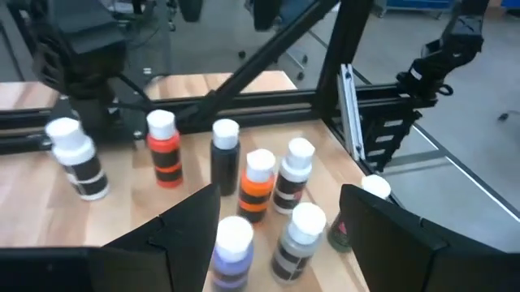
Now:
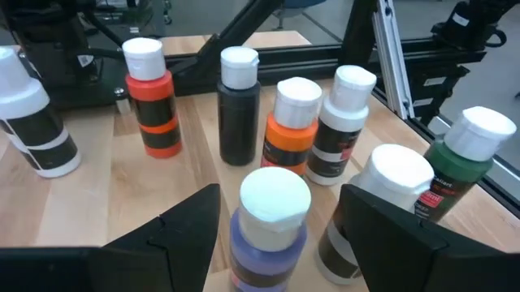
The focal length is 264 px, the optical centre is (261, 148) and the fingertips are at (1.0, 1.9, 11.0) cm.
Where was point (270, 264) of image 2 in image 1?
[231, 269]
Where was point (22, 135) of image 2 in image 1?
[76, 174]
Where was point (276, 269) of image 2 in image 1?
[235, 272]
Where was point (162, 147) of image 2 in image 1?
[169, 180]
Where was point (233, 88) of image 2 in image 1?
[220, 148]
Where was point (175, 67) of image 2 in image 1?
[180, 114]
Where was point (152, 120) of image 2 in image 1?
[163, 163]
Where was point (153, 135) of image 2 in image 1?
[164, 173]
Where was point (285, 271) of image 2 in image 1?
[240, 273]
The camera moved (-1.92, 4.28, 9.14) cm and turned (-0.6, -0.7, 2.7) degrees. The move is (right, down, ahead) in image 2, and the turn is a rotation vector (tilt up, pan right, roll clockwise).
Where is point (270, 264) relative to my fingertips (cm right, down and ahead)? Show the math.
In image 1: (231, 269)
Lens distortion: small
Without the rotation = (231, 269) rotated by (0.6, 0.7, -2.7) degrees = (240, 267)
Disparity in x = 240 - 270 = -30 px
Pixels from centre = 240 - 261 = -21 px
Depth = (focal length · move right - pixels from centre · move ahead) / disparity = (264 · (-1.92) - (-21) · 9.14) / (-30) = (-506.88 - (-191.94)) / (-30) = -314.94 / (-30) = 10.5 cm
Right of the camera = (x - centre x) · depth / focal length = (270 - 261) · 10.5 / 264 = 0.4 cm
Down from the camera = (y - centre y) · depth / focal length = (264 - 148) · 10.5 / 264 = 4.6 cm
From the fingertips = (right, down, depth) - fingertips = (0.4, 4.6, 10.5) - (1.0, 1.9, 11.0) = (-0.6, 2.7, -0.5) cm
Between the fingers? no
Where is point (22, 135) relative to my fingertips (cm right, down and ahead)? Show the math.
In image 1: (76, 174)
Lens distortion: small
Without the rotation = (76, 174) rotated by (0.6, 0.7, -2.7) degrees = (82, 180)
Disparity in x = 82 - 22 = 60 px
Pixels from centre = 82 - 261 = -179 px
Depth = (focal length · move right - pixels from centre · move ahead) / disparity = (264 · (-1.92) - (-179) · 9.14) / 60 = (-506.88 - (-1636.06)) / 60 = 1129.18 / 60 = 18.8 cm
Right of the camera ≈ -17.3 cm
Down from the camera ≈ -0.9 cm
From the fingertips = (right, down, depth) - fingertips = (-17.3, -0.9, 18.8) - (1.0, 1.9, 11.0) = (-18.3, -2.8, 7.8) cm
Between the fingers? no
